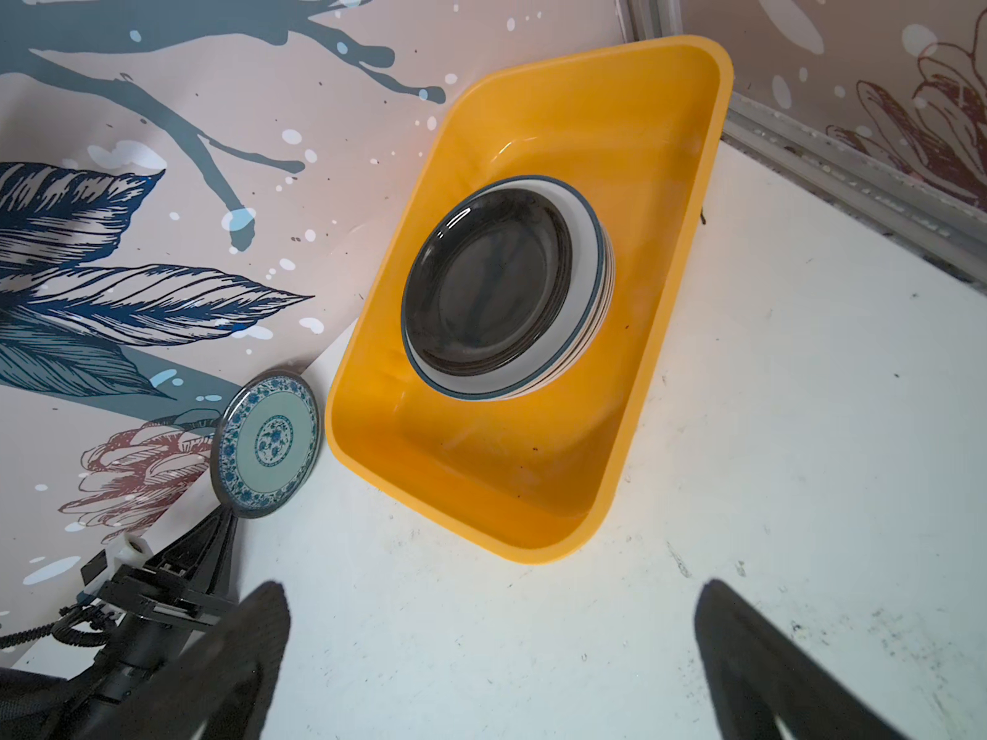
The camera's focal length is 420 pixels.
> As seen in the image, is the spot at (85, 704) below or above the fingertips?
below
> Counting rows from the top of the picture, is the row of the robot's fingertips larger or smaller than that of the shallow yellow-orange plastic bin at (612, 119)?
larger
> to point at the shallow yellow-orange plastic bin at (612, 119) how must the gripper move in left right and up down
right: 10.9 centimeters; up: 10.3 centimeters
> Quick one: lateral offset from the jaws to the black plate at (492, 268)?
right: 0.4 centimeters
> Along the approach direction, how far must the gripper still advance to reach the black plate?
27.2 centimeters
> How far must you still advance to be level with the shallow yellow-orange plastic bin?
35.3 centimeters
